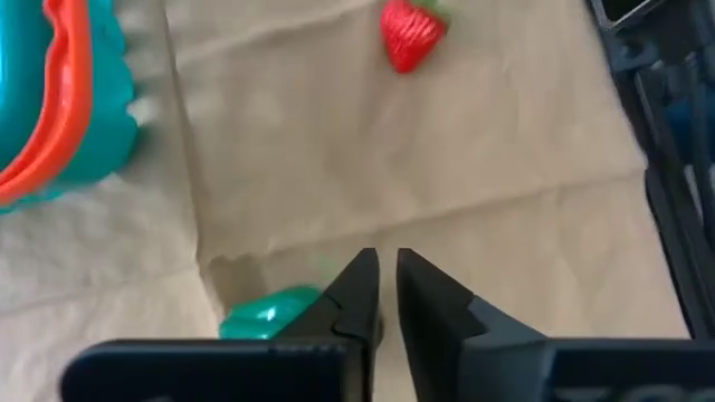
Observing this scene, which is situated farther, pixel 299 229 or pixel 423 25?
pixel 299 229

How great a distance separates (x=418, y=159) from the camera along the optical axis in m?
0.19

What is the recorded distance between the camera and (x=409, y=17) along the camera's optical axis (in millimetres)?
170

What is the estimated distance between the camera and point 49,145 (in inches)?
4.68

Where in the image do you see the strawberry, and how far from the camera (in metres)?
(412, 31), 0.171 metres

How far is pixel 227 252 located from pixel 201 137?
0.215 feet

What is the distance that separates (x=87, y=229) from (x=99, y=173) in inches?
1.57

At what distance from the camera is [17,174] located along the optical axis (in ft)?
0.39

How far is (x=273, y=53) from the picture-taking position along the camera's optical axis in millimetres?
199

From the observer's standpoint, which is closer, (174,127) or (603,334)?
(603,334)

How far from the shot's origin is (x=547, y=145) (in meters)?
0.19

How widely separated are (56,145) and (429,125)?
157mm

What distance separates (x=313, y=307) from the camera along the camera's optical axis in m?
0.07

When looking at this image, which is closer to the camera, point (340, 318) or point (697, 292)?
point (340, 318)

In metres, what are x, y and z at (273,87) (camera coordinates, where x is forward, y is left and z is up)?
(0.199, 0.048, 0.064)

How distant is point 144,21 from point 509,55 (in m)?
0.20

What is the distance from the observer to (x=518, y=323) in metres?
0.06

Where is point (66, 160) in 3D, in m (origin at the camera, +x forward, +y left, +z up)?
(0.124, 0.102, 0.015)
